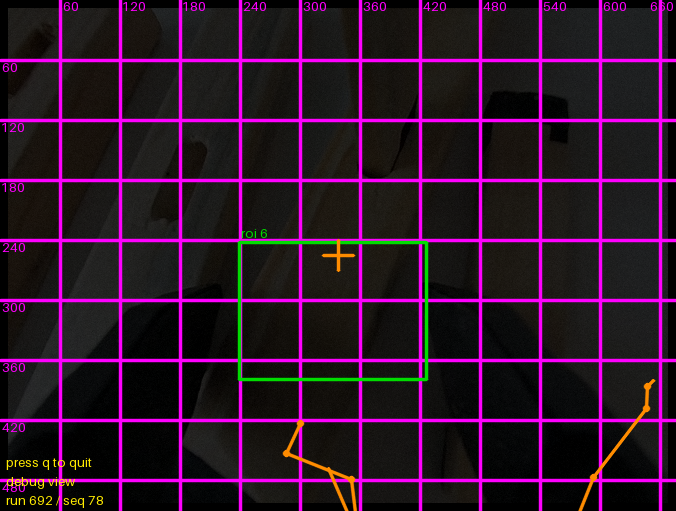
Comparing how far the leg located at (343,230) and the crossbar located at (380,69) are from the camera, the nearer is the crossbar.
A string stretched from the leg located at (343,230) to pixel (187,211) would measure 5 cm.
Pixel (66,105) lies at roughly 12 cm from the camera.
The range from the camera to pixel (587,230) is 11 cm.
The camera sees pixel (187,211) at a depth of 11 cm.
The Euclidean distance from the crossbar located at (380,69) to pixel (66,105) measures 13 cm.
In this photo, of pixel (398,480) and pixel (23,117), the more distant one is pixel (23,117).
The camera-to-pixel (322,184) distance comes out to 11 cm.
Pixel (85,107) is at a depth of 13 cm.
